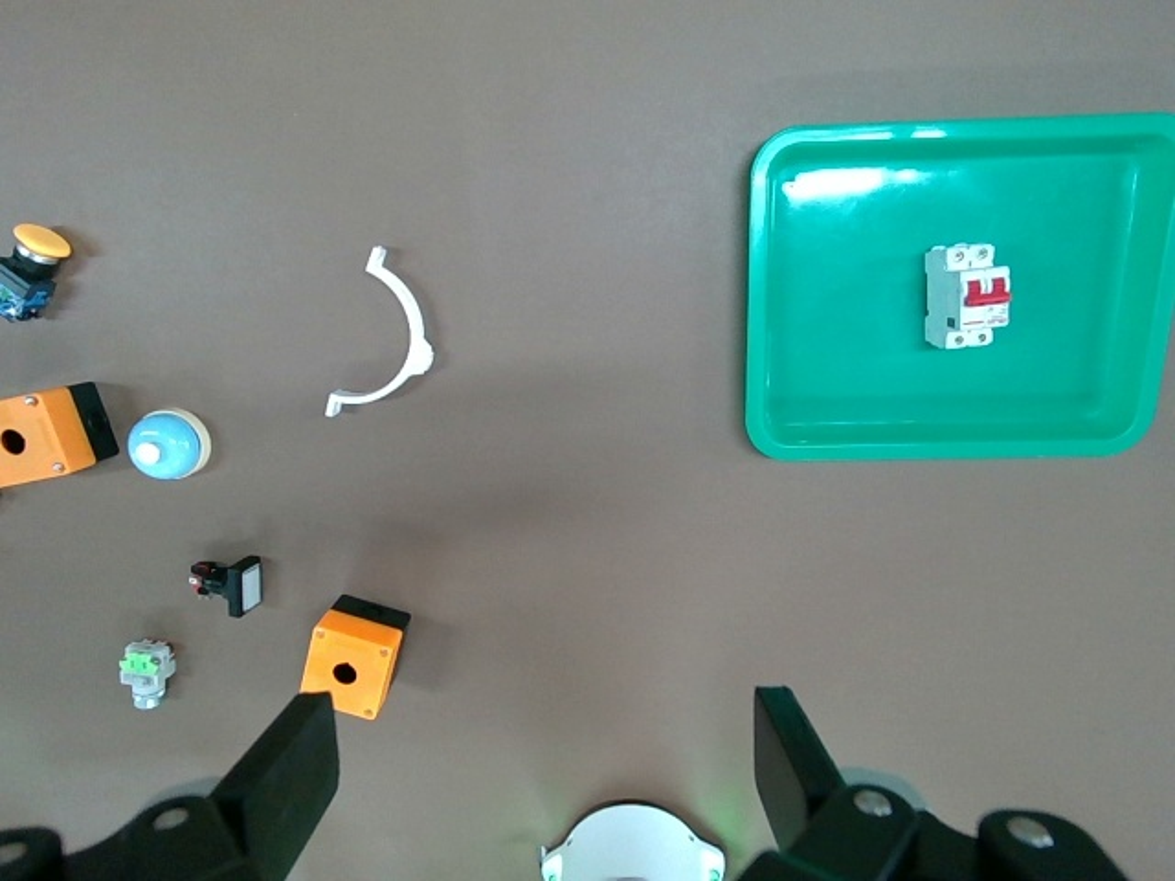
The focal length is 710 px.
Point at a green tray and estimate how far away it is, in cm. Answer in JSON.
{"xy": [1071, 193], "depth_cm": 56.2}
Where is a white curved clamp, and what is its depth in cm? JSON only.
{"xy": [417, 362], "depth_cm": 60.2}
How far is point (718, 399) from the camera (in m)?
0.618
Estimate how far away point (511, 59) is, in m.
0.557
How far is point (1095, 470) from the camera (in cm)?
61.7
